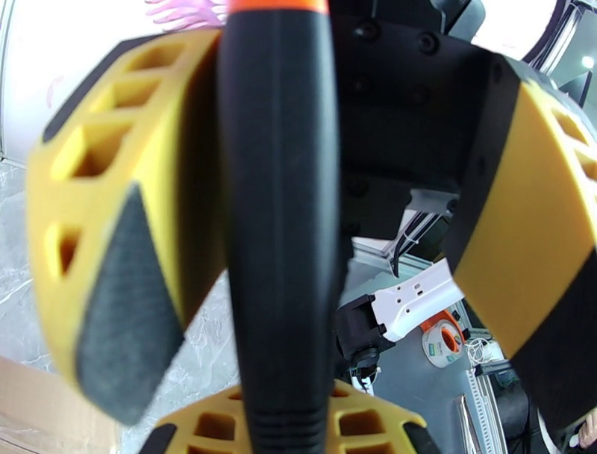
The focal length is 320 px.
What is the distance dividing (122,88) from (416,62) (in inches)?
2.63

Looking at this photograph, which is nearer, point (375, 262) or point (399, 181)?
point (399, 181)

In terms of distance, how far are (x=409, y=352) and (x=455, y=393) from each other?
167 millimetres

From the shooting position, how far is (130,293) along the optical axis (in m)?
0.037

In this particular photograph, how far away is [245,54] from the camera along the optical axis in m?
0.035

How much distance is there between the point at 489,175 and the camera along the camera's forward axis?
0.198 ft

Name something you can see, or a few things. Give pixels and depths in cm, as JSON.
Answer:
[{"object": "black handle", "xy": [280, 223], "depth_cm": 3.8}]

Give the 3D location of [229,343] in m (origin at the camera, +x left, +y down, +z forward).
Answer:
(0.091, 0.161, 0.433)

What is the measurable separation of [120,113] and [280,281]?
34 millimetres

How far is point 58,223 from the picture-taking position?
1.23 inches

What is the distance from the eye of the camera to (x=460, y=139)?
7.6 cm

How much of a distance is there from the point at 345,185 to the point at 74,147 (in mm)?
73

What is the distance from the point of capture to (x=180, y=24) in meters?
0.387

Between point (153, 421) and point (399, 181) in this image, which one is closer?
point (399, 181)

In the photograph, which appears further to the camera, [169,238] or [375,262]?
[375,262]

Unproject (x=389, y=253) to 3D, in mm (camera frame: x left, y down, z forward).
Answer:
(-248, 52, 771)

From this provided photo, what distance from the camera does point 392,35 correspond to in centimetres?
6.2

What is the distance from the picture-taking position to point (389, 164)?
0.085 m
